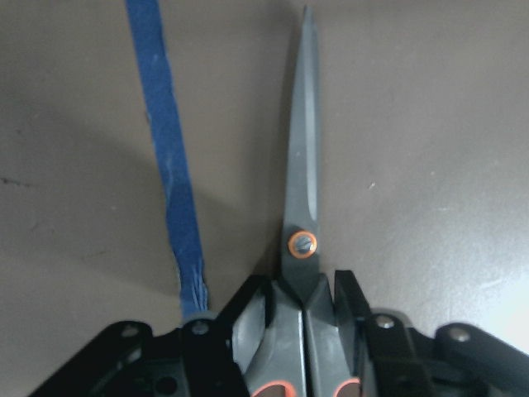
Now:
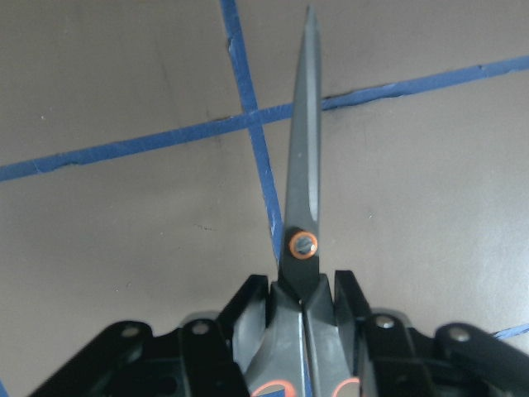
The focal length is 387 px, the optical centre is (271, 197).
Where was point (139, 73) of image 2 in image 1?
out of view
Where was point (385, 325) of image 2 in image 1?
on the gripper
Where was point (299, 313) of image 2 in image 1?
moved
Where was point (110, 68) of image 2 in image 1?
out of view
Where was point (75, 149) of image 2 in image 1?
out of view
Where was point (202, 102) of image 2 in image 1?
out of view
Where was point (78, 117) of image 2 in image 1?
out of view
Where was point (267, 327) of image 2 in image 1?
moved
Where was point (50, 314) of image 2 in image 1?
out of view
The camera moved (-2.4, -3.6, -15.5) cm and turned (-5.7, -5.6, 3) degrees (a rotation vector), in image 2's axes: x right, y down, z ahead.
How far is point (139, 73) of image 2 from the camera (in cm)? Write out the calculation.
In image 1: out of view, so can't triangulate
Depth by eye ≈ 24.5 cm
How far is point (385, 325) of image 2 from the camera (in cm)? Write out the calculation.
In image 1: it moves with the camera, so can't triangulate
Depth by eye ≈ 10.5 cm
